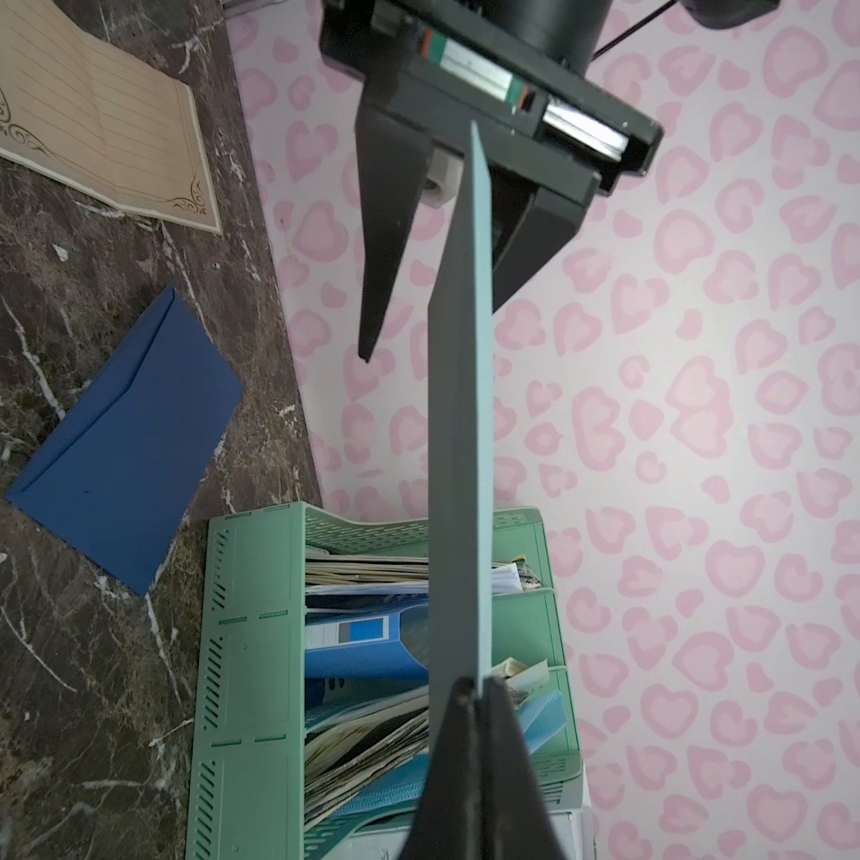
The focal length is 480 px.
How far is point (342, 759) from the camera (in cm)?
39.9
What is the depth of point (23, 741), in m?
0.26
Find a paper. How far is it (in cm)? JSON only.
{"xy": [77, 112], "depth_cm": 35.4}
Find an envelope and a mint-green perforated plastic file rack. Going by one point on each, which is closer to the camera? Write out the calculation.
Envelope: pixel (105, 485), depth ≈ 32.8 cm
Mint-green perforated plastic file rack: pixel (249, 709), depth ≈ 36.2 cm
Compare the depths: 32.8 < 36.2
Closer: envelope
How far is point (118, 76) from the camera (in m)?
0.40
